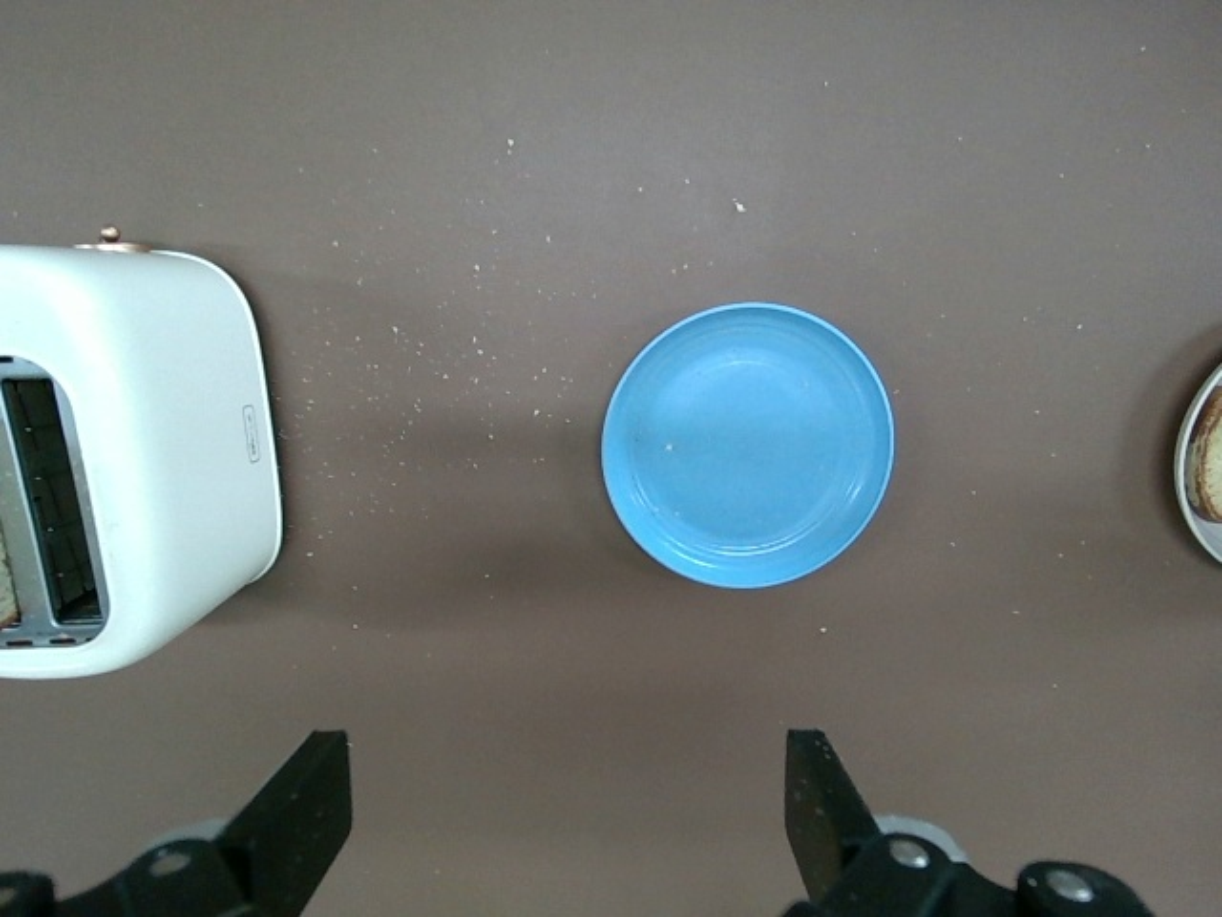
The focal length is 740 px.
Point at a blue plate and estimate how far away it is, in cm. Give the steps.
Pixel: (749, 430)
Edges: (602, 445), (892, 445)
Size in pixels = 892 − 602 = 290 px
True size ≈ 19.8 cm
Depth = focal length × true size / size in pixels = 740 × 19.8 / 290 = 50.5 cm
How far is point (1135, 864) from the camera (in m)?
0.610
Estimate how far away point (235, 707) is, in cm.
57.1
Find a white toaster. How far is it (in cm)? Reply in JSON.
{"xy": [138, 447], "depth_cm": 36.7}
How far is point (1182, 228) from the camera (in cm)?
49.2
